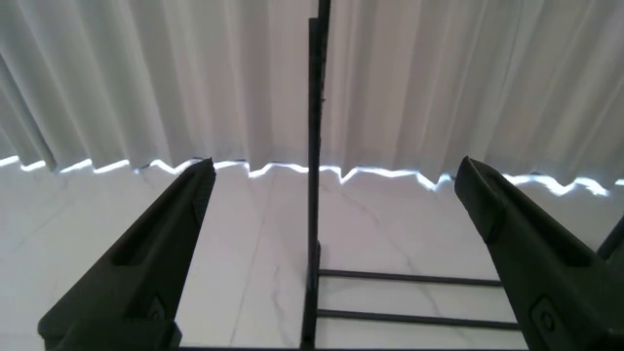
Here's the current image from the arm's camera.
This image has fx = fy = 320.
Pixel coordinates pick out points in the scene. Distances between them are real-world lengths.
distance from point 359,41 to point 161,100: 864 mm
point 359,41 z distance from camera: 1194 mm
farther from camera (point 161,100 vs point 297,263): point 161,100
